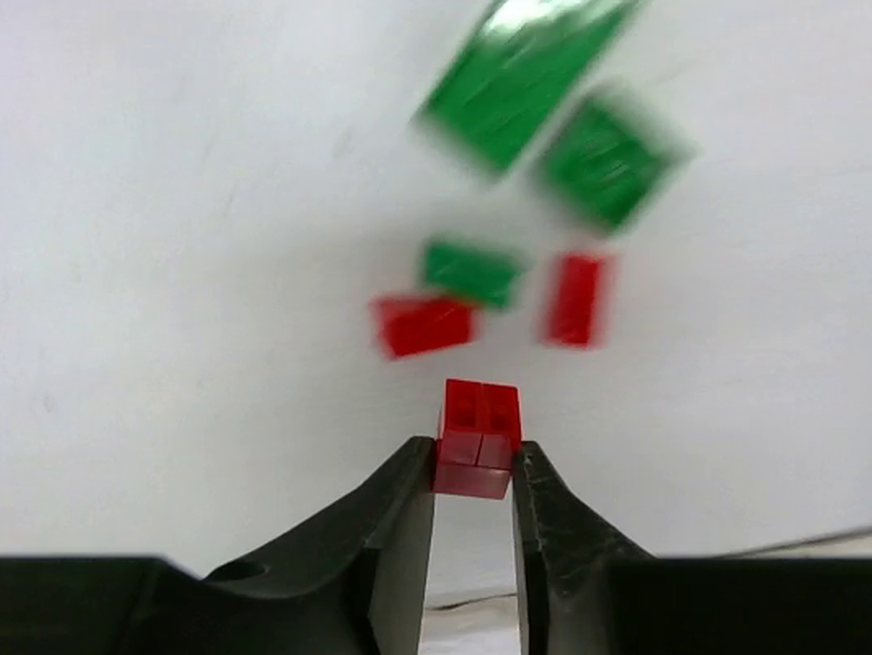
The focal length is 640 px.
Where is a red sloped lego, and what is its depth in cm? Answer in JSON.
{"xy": [418, 325], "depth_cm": 22.4}
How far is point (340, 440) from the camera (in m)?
0.254
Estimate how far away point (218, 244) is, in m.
0.215
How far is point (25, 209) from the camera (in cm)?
20.4
